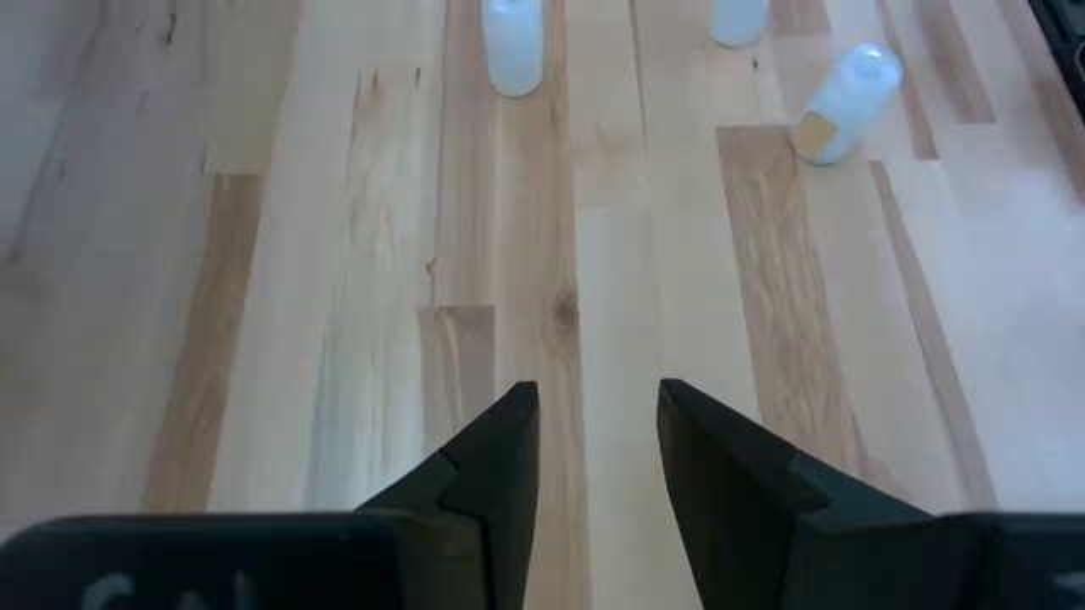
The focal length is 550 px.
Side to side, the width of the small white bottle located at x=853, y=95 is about 32 millimetres.
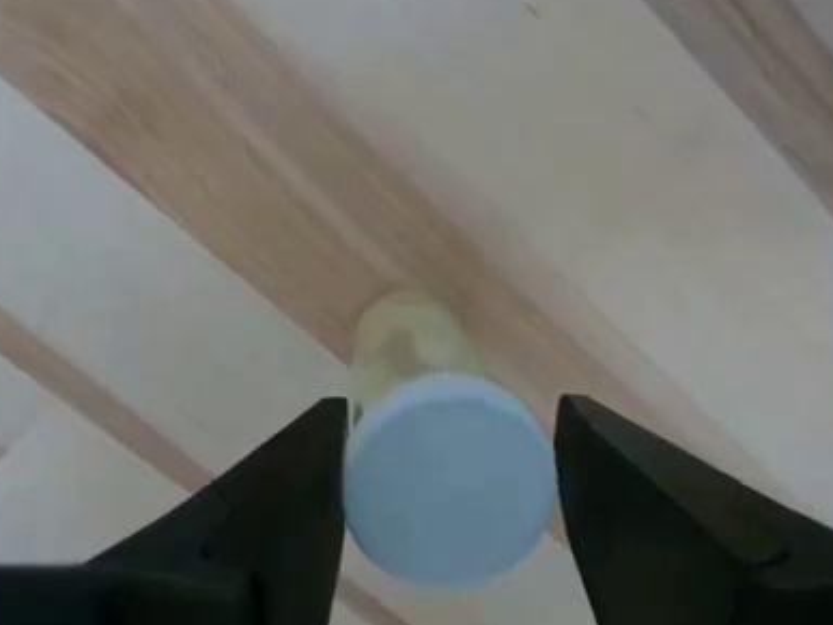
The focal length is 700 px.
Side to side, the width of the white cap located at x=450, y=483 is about 26 millimetres.
